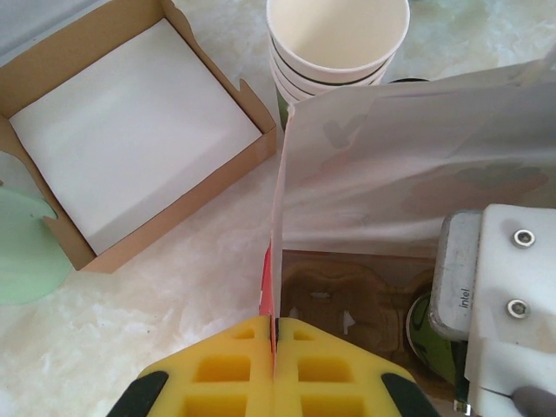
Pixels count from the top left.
If someone blew on the pale green holder @ (22, 253) from the side facing away from the middle of the photo, which way would it drift in the image, left or right?
Options: left | right
right
If the image were rotated by two quarter turns, would the pale green holder @ (22, 253) sit on the right or left?
Options: left | right
right
